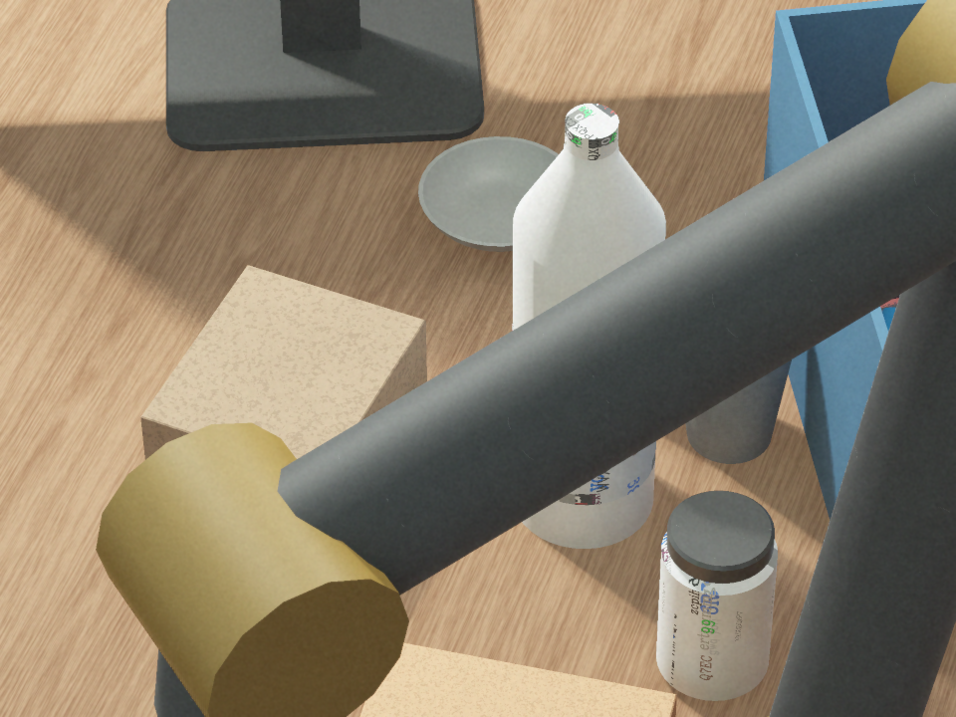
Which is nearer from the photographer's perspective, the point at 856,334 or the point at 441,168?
the point at 856,334

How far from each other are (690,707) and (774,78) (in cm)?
40.8

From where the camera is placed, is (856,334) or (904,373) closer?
(904,373)

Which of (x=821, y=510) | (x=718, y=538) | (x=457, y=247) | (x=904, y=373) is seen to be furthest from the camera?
(x=457, y=247)

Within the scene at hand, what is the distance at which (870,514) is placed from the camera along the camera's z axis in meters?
1.688

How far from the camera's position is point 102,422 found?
2.229 m

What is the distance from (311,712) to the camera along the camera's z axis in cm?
152.2

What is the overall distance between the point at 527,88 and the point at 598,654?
514 millimetres

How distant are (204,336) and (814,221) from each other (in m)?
0.729

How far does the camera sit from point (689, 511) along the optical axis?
2011 mm

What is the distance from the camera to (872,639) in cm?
172.6

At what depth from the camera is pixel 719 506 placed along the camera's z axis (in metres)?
2.013

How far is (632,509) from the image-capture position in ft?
7.031

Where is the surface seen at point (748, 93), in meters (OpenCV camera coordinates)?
(0.189, -0.185, 2.448)

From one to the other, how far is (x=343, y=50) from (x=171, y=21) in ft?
0.415

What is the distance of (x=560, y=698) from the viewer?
6.678ft

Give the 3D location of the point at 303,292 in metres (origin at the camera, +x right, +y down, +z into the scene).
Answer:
(-0.110, -0.042, 2.203)
